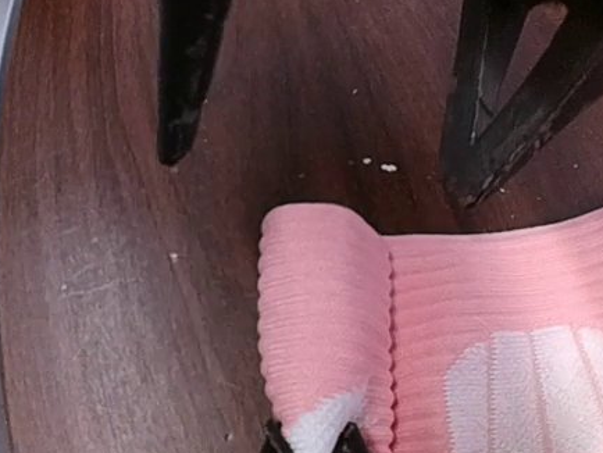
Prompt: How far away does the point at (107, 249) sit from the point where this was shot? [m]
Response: Roughly 0.126 metres

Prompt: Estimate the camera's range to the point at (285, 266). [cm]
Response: Roughly 9.9 centimetres

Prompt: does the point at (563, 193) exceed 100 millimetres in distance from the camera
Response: Yes

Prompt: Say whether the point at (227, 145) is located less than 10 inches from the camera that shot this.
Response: Yes

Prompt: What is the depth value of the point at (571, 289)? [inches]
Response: Roughly 4.6 inches

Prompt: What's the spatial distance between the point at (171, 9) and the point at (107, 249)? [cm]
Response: Roughly 8.4 centimetres

